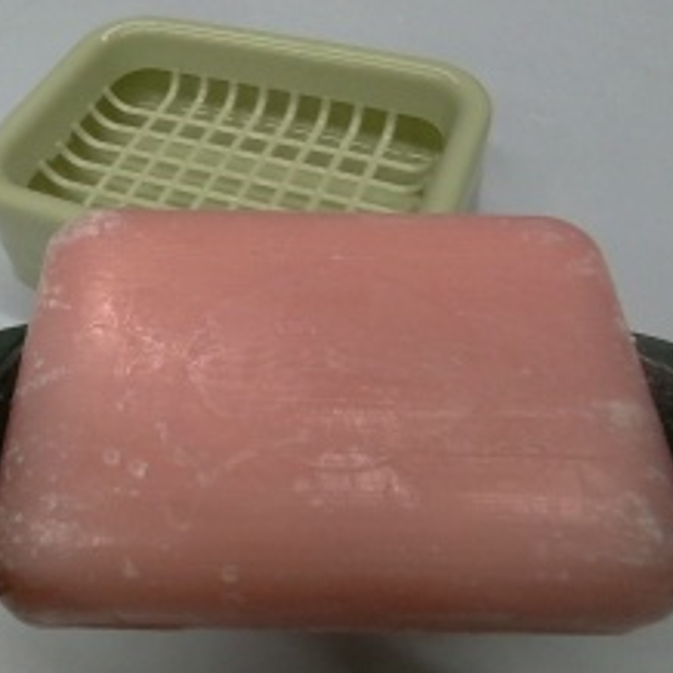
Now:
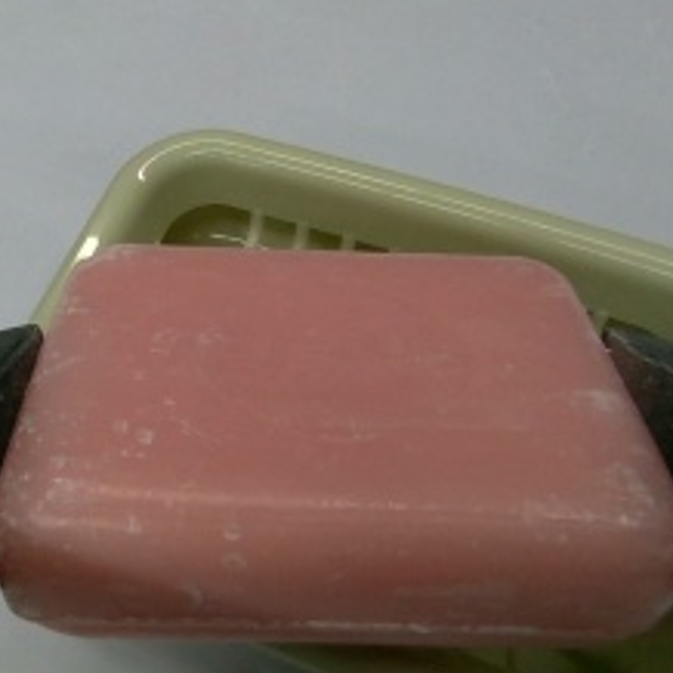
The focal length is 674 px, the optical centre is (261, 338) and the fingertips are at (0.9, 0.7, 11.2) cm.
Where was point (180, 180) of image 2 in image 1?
[118, 49]
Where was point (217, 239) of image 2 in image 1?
[148, 97]
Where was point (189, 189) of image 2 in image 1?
[126, 56]
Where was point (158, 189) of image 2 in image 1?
[97, 58]
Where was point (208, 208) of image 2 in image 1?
[144, 71]
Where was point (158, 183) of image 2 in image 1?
[98, 53]
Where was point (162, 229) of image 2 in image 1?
[102, 89]
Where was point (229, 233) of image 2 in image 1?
[165, 88]
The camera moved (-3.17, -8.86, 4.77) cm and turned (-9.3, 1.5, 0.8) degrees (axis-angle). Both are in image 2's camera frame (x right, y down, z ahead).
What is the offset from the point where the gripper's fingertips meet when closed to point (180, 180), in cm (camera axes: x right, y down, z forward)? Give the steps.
Same point in image 1: (118, 49)
Lens distortion: small
Corrected for the turn = (118, 49) rotated by (9.3, -1.5, -0.8) degrees = (80, -92)
Disparity in y = -92 - 180 = -272 px
Pixels from centre = -92 - 338 = -430 px
Depth = (focal length * move down - pixels from centre * move ahead) / disparity = (674 * (-8.86) - (-430) * 4.77) / (-272) = (-5971.64 - (-2051.1)) / (-272) = -3920.54 / (-272) = 14.4 cm
Right of the camera = (x - centre x) * depth / focal length = (180 - 261) * 14.4 / 674 = -1.7 cm
Down from the camera = (y - centre y) * depth / focal length = (180 - 338) * 14.4 / 674 = -3.4 cm
From the fingertips = (right, down, depth) - fingertips = (-1.7, -3.4, 14.4) - (0.9, 0.7, 11.2) = (-2.6, -4.1, 3.2) cm
Between the fingers? no
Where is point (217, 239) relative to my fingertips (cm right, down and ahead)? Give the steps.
Same point in image 1: (148, 97)
Lens distortion: small
Corrected for the turn = (148, 97) rotated by (9.3, -1.5, -0.8) degrees = (116, -35)
Disparity in y = -35 - 239 = -274 px
Pixels from centre = -35 - 338 = -373 px
Depth = (focal length * move down - pixels from centre * move ahead) / disparity = (674 * (-8.86) - (-373) * 4.77) / (-274) = (-5971.64 - (-1779.21)) / (-274) = -4192.43 / (-274) = 15.3 cm
Right of the camera = (x - centre x) * depth / focal length = (217 - 261) * 15.3 / 674 = -1.0 cm
Down from the camera = (y - centre y) * depth / focal length = (239 - 338) * 15.3 / 674 = -2.2 cm
From the fingertips = (right, down, depth) - fingertips = (-1.0, -2.2, 15.3) - (0.9, 0.7, 11.2) = (-1.9, -2.9, 4.1) cm
Between the fingers? no
